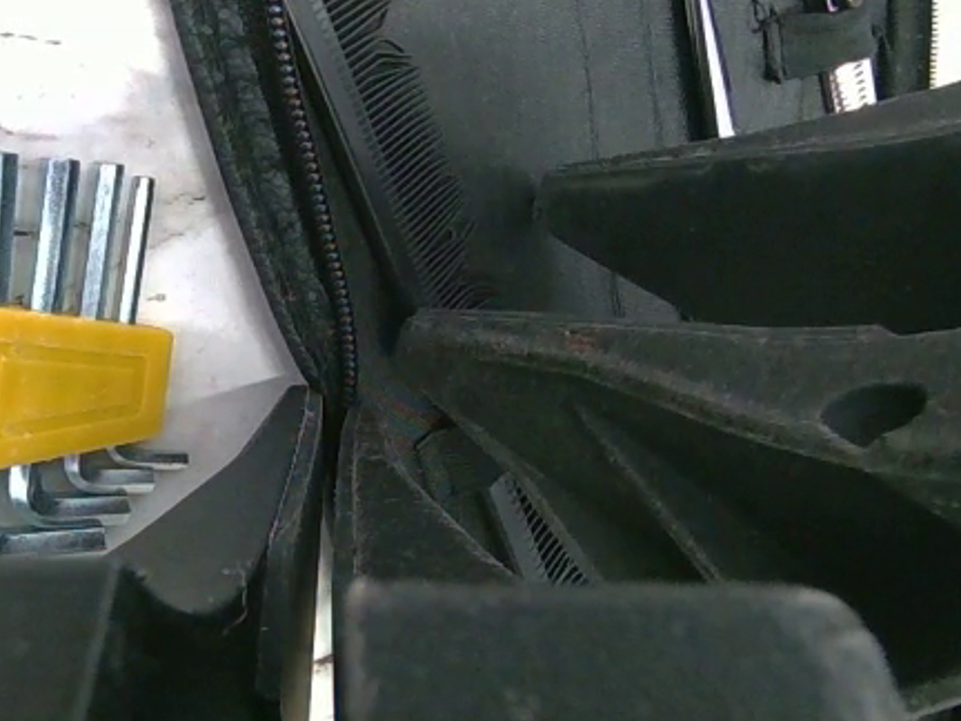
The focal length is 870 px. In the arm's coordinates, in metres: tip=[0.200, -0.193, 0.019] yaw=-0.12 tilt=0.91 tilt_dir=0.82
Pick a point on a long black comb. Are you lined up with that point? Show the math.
Long black comb: at (381, 125)
Where the gripper would land, going straight down: (310, 416)
Gap right in the picture: about 0.012 m
Gap up in the picture: about 0.050 m
Picture right, in the arm's axes = (cos(yaw), sin(yaw)) = (cos(-0.12), sin(-0.12)) = (0.993, -0.120)
Picture up, in the arm's axes = (-sin(yaw), cos(yaw)) = (0.120, 0.993)
Move = gap right * picture right + gap up * picture up = 0.012 * (0.993, -0.120) + 0.050 * (0.120, 0.993) = (0.018, 0.048) m
Goal = tip + move = (0.200, -0.193) + (0.018, 0.048) = (0.218, -0.145) m
Length of the move = sqrt(0.018^2 + 0.048^2) = 0.051 m
Lined up (within 0.02 m)? 0.051 >= 0.02, so no
